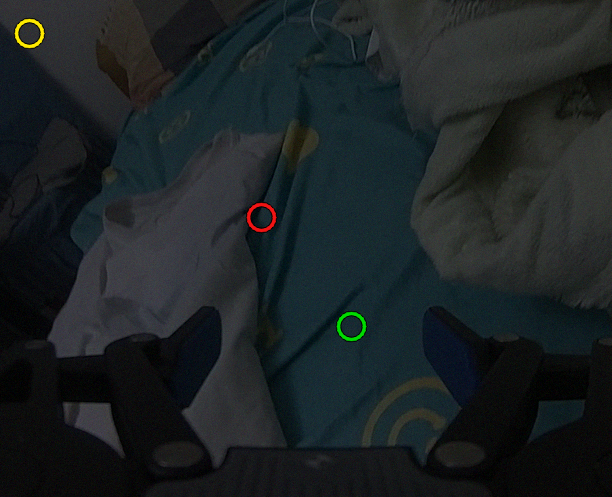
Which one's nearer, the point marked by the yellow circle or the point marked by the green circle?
point marked by the green circle
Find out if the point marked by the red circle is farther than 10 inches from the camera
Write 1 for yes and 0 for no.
1
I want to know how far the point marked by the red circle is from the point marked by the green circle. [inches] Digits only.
6.9
